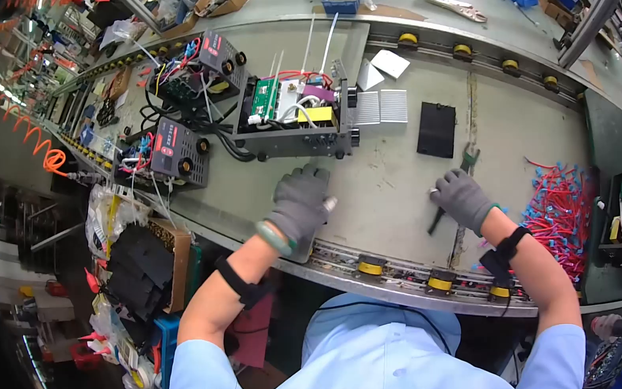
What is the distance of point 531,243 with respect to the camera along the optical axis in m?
0.25

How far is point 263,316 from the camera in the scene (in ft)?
2.89

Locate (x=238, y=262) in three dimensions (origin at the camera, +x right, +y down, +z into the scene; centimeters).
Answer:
(-10.4, 9.7, 32.6)

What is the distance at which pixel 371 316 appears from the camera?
458 mm

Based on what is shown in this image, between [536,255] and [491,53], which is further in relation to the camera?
[491,53]

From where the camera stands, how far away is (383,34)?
510 mm

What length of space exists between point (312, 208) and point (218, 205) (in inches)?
10.10

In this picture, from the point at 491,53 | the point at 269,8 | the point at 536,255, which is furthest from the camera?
the point at 269,8

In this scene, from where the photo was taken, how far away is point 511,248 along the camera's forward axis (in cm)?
27.3

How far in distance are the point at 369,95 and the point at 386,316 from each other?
0.50 metres

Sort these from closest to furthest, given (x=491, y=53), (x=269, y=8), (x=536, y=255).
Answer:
1. (x=536, y=255)
2. (x=491, y=53)
3. (x=269, y=8)

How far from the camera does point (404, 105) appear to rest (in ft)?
1.65

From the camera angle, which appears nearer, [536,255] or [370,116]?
[536,255]

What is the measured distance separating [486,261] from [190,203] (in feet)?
2.14

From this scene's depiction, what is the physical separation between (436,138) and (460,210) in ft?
0.58

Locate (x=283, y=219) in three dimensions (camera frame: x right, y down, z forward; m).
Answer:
(-0.042, 0.039, 0.371)

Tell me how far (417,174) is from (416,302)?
26.8 cm

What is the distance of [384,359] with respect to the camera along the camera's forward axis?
0.22 meters

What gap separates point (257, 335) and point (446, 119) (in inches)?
40.97

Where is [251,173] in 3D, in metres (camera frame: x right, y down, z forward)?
(-0.130, -0.044, 0.522)

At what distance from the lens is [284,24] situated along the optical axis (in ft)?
1.95

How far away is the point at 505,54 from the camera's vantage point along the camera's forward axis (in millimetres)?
401
